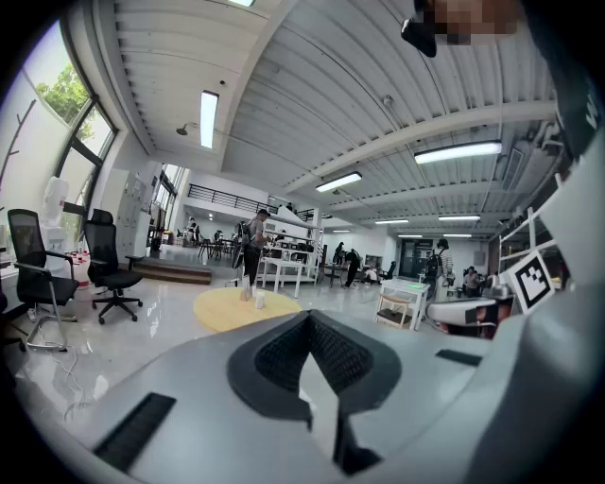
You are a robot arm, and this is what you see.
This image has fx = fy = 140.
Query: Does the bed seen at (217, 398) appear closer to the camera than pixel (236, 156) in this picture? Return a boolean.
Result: no bed in this image
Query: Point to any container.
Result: (260, 298)
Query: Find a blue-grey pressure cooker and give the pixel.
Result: not in view
